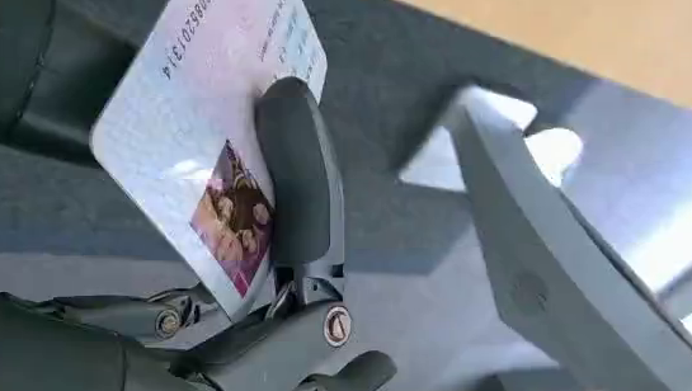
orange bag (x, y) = not in frame
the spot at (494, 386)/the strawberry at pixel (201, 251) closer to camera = no strawberry in view
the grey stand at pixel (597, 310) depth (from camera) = 110cm
